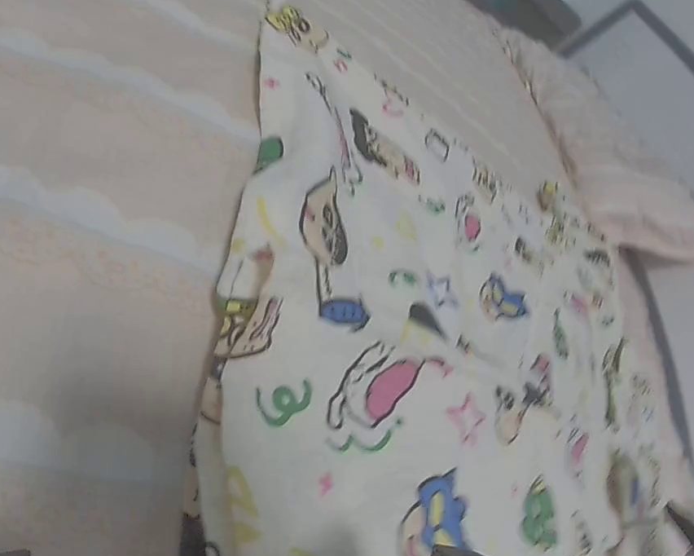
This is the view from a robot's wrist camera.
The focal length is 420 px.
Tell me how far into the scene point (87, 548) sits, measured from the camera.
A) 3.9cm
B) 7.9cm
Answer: B
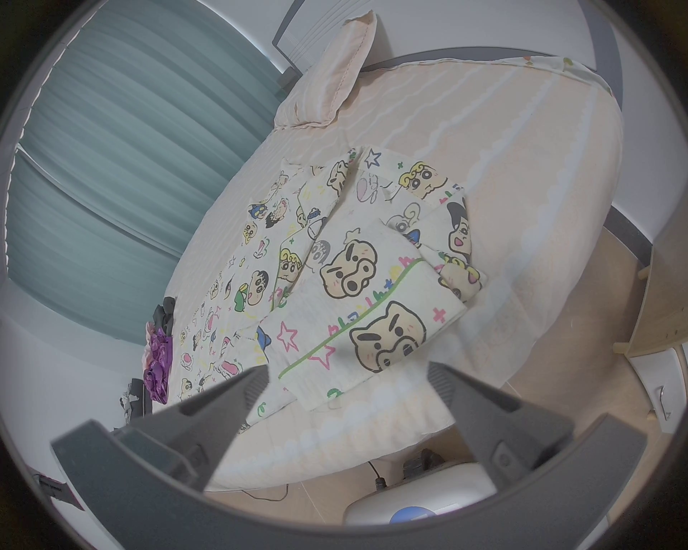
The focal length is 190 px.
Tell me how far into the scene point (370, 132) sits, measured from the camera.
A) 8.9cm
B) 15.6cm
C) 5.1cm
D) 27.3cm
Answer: D
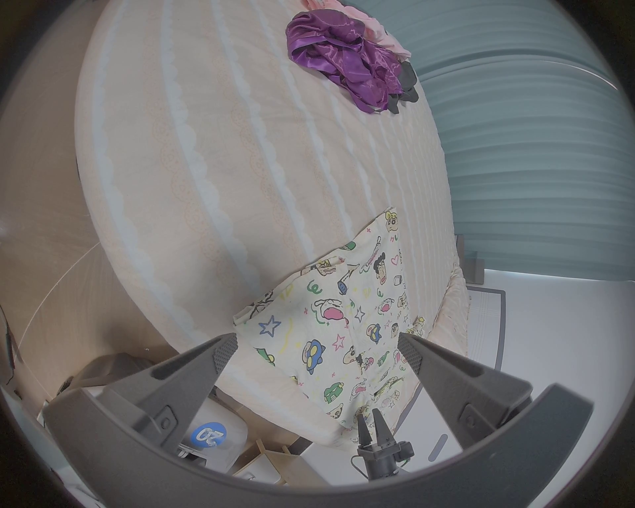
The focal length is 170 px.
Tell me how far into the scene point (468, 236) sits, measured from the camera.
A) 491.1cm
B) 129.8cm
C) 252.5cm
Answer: B
